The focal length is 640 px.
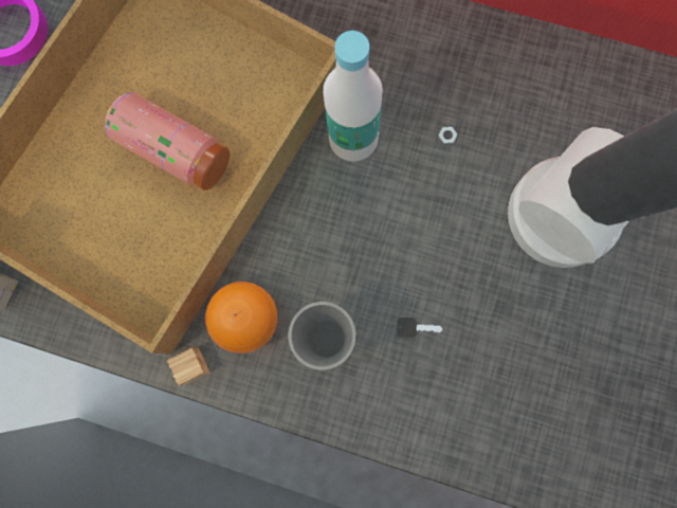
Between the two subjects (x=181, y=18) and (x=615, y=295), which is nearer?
(x=615, y=295)

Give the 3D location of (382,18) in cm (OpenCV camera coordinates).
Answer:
(5.6, -29.9, 81.6)

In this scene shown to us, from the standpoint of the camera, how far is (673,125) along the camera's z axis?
0.463 m

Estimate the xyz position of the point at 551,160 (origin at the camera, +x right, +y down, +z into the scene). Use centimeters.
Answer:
(24.6, -10.8, 74.3)

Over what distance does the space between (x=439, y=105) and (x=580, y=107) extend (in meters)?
0.172

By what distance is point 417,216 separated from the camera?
0.772 metres

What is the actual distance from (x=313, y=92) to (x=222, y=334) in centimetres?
28.7

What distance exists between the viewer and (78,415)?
164.6cm

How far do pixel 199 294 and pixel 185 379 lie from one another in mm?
95

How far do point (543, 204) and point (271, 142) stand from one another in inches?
13.17

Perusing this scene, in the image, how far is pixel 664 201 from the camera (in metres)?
0.509

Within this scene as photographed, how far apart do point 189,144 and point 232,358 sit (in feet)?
0.821

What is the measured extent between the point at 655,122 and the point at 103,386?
4.928 ft

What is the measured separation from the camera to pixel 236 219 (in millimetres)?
704

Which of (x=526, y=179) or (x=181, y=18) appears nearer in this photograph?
(x=526, y=179)

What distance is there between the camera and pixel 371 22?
2.674ft

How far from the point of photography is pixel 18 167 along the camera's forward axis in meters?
0.793

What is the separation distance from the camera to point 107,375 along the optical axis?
1661mm

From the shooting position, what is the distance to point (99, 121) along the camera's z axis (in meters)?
0.800

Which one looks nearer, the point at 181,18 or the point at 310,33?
the point at 310,33

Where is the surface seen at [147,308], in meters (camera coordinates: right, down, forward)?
(-0.226, 0.064, 0.759)
